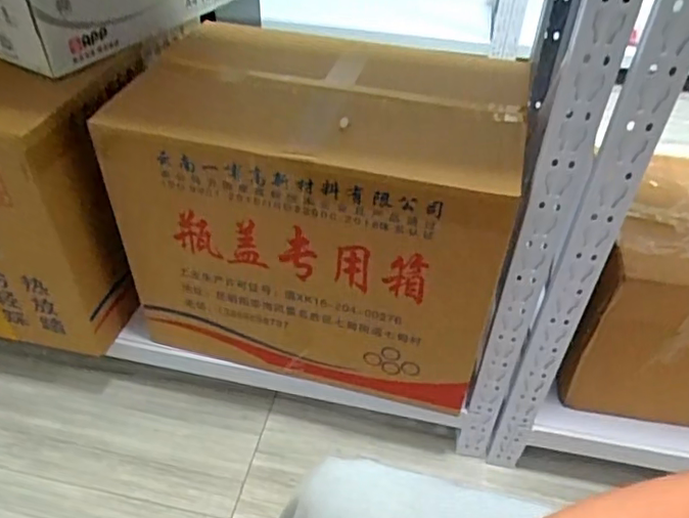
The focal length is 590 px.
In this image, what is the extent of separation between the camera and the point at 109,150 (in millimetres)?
864

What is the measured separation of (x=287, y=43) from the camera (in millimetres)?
982

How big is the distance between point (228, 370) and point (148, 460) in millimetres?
226

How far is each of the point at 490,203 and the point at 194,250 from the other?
48.6cm

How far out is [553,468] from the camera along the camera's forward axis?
1.07 metres

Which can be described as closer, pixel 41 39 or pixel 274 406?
pixel 41 39

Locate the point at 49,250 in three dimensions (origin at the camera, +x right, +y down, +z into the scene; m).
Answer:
(-0.487, -0.014, 0.976)

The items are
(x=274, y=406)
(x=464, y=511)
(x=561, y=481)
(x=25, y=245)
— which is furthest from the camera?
(x=274, y=406)

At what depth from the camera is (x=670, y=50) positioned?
1.846 ft

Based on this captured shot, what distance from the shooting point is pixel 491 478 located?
1088 millimetres

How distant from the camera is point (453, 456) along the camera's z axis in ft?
3.63

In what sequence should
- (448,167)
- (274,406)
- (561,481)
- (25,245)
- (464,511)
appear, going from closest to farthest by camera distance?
(464,511) → (448,167) → (25,245) → (561,481) → (274,406)

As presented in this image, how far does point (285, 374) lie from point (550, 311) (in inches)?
19.30

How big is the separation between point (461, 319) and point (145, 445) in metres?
0.67

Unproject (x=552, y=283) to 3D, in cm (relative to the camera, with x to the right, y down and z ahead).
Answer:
(27.4, 3.2, 78.6)

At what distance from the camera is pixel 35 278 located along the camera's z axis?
1.03 metres

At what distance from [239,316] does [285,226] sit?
0.799 feet

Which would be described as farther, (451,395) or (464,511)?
(451,395)

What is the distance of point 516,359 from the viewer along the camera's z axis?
0.90m

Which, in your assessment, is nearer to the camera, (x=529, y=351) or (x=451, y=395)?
(x=529, y=351)

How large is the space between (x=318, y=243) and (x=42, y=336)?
0.63 metres

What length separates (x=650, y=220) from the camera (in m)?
0.91

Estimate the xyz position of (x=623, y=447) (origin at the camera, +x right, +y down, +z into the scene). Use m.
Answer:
(0.467, 0.316, 0.991)
